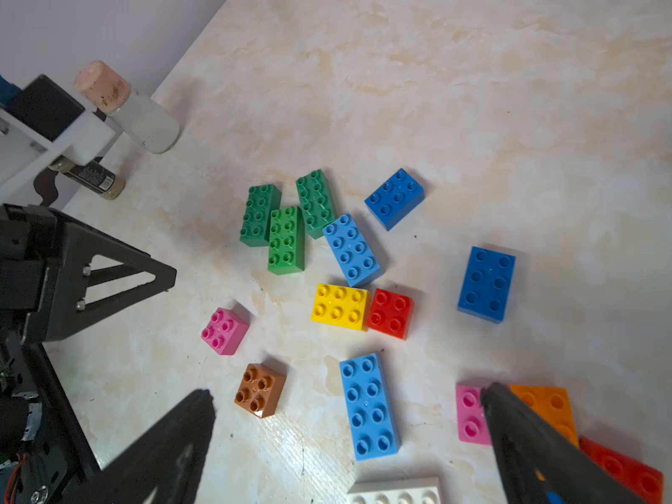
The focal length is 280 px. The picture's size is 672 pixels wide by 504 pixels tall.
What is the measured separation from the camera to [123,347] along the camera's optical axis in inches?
14.02

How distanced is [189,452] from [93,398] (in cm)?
36.4

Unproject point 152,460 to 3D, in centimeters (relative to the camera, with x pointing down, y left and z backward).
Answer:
(4.7, 4.4, -7.2)

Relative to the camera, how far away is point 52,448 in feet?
1.078

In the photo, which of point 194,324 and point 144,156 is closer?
point 194,324

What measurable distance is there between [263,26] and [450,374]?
0.589 m

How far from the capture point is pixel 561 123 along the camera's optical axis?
25.7 centimetres

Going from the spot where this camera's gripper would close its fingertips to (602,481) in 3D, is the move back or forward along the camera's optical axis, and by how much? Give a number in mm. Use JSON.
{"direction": "back", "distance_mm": 40}

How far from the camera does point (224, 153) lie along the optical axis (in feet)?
1.364

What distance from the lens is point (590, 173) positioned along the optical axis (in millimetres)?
233

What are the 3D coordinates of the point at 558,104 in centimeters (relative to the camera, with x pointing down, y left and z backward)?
(-13.5, -22.0, -26.4)

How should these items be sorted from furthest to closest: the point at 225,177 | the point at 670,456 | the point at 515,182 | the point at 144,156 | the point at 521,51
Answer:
the point at 144,156
the point at 225,177
the point at 521,51
the point at 515,182
the point at 670,456

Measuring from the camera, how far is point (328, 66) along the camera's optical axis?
402mm

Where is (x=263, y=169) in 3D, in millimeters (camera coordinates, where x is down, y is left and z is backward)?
(-101, 94, -376)

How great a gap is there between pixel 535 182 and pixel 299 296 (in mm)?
246

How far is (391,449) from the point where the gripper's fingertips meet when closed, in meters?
0.139

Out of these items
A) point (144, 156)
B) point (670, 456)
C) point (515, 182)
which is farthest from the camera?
point (144, 156)

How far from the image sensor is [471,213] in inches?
10.19

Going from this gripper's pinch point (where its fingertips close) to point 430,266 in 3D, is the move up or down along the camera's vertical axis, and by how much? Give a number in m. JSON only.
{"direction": "up", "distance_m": 0.036}

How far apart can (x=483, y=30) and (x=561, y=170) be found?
203mm

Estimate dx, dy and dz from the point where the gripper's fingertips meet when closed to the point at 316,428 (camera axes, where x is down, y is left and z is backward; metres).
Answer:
(0.091, 0.021, -0.148)

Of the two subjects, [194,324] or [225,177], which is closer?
[194,324]

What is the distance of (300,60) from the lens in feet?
1.410

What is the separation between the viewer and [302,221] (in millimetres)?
313

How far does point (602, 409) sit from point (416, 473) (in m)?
0.133

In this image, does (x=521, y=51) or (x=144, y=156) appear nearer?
(x=521, y=51)

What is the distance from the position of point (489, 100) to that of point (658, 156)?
14.8cm
